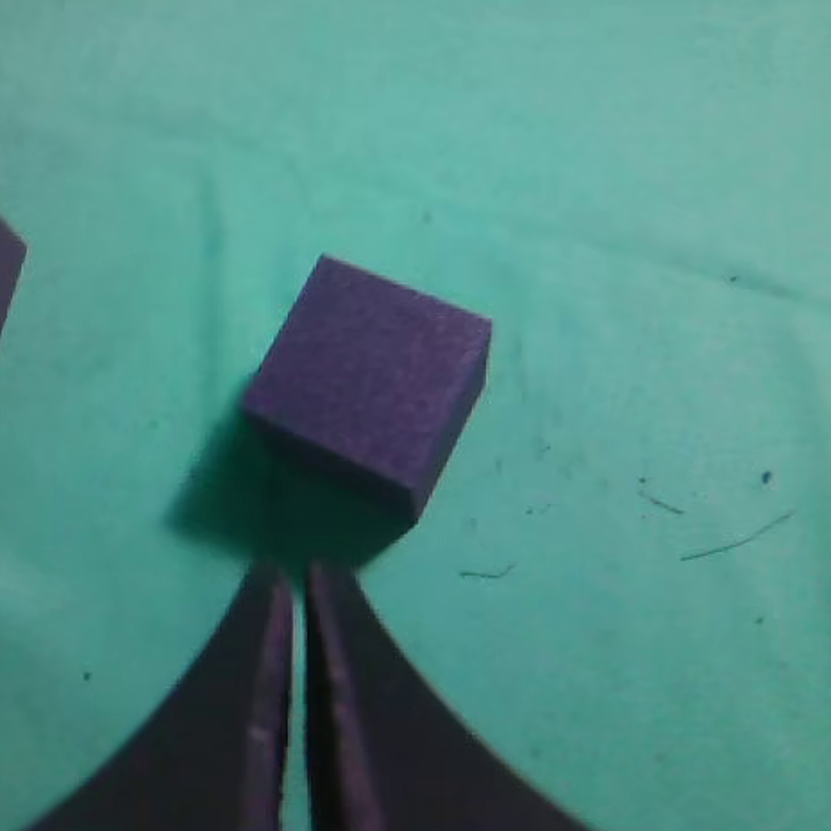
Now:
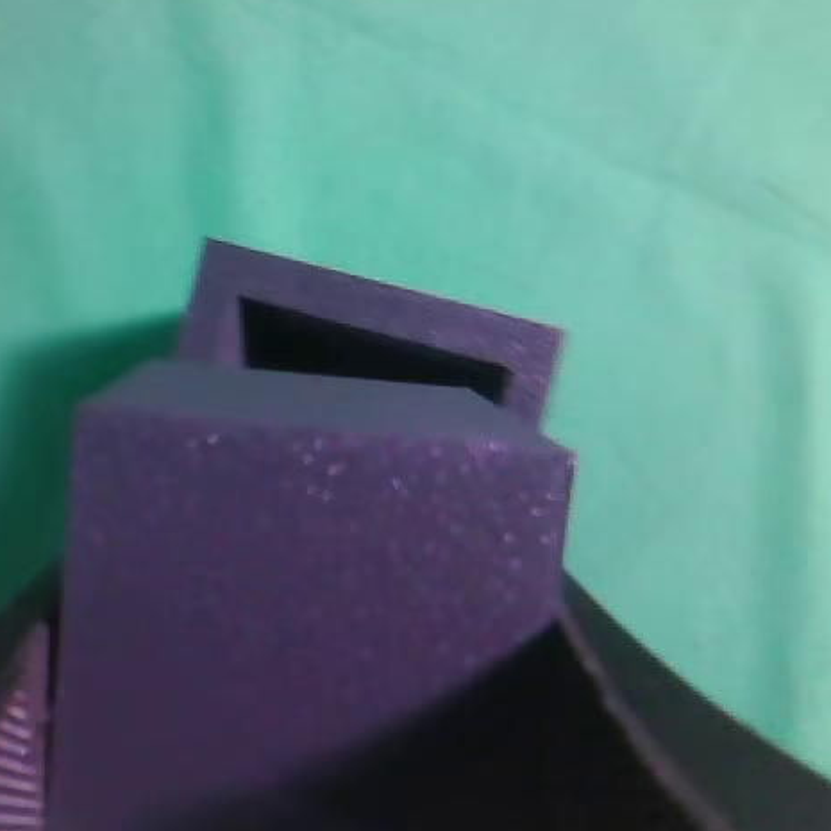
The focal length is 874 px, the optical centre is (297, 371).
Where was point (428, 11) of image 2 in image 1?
[6, 22]
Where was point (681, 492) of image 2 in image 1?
[185, 320]
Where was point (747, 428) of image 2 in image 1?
[235, 267]
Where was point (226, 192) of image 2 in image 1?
out of view
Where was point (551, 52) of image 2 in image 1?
[93, 38]
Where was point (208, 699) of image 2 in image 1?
out of view
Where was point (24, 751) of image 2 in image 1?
on the gripper
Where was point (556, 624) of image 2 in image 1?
on the gripper
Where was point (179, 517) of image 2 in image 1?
out of view
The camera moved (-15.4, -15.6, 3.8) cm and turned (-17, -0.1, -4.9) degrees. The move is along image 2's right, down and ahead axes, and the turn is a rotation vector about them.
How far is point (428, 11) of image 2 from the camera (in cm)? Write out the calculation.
Match in image 1: (6, 22)
Lens distortion: small
Corrected for the turn = (6, 22) rotated by (17, 0.1, 4.9) degrees = (0, -361)
Parallax in x = 0 − 428 = -428 px
Pixels from centre = 0 − 297 = -297 px
Depth = (focal length × move right − pixels from centre × move ahead) / parallax = (874 × (-15.4) − (-297) × 3.8) / (-428) = (-13459.6 − (-1128.6)) / (-428) = -12331 / (-428) = 28.8 cm
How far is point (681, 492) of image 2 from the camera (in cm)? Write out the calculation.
Match in image 1: (185, 320)
Lens distortion: small
Corrected for the turn = (185, 320) rotated by (17, 0.1, 4.9) degrees = (196, 37)
Parallax in x = 196 − 681 = -485 px
Pixels from centre = 196 − 297 = -101 px
Depth = (focal length × move right − pixels from centre × move ahead) / parallax = (874 × (-15.4) − (-101) × 3.8) / (-485) = (-13459.6 − (-383.8)) / (-485) = -13075.8 / (-485) = 27.0 cm
